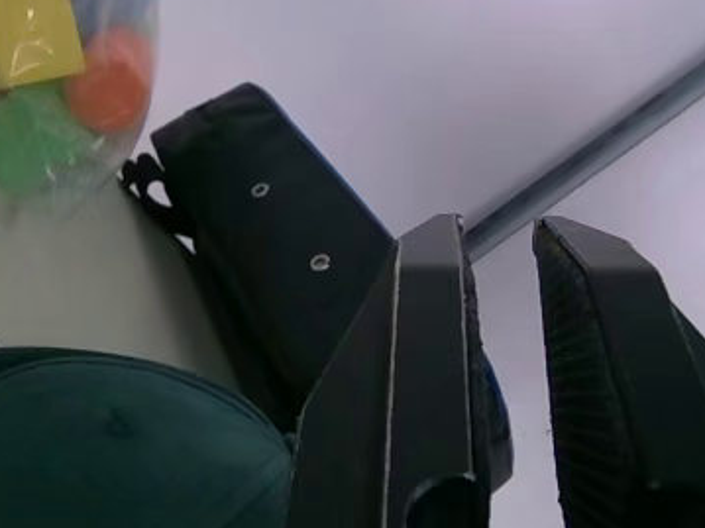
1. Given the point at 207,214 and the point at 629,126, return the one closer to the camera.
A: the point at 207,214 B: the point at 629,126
A
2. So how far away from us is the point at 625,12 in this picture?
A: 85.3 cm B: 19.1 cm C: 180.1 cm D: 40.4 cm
A
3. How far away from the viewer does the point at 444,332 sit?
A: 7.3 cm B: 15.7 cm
A
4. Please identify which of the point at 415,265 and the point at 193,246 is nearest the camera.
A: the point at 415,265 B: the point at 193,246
A
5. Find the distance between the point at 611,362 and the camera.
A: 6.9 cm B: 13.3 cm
A
